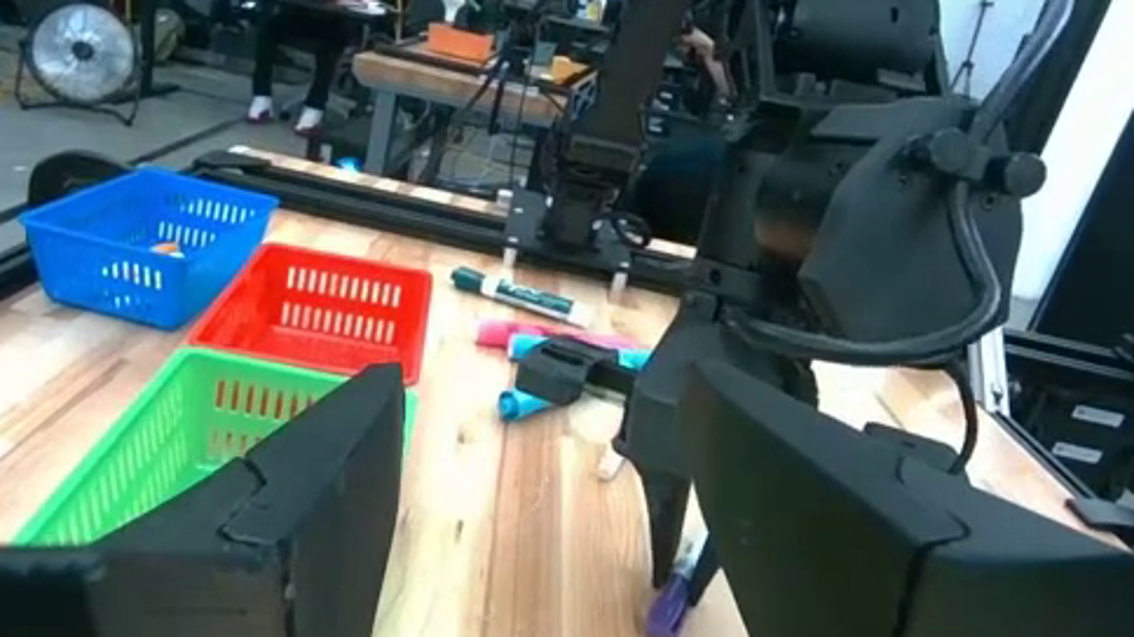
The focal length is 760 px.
Does the fan at x=78, y=57 fail to be farther from the camera than the pink marker at x=493, y=331?
Answer:
No.
After rotating the image 180 degrees, would the fan at x=78, y=57 be shown lower than the pink marker at x=493, y=331?
Answer:
Yes.
If the pink marker at x=493, y=331 is struck on the side facing toward the fan at x=78, y=57, which way does it get knocked from the camera's view, right or left?
Answer:
Right.
With x increasing toward the image's left edge, which of the pink marker at x=493, y=331 or the fan at x=78, y=57 has the smaller x?
Answer:
The pink marker.
Were both items moved onto the same ray from the camera without changing their distances, which would be the occluded one, the fan at x=78, y=57 or the pink marker at x=493, y=331?
Answer:
The fan.
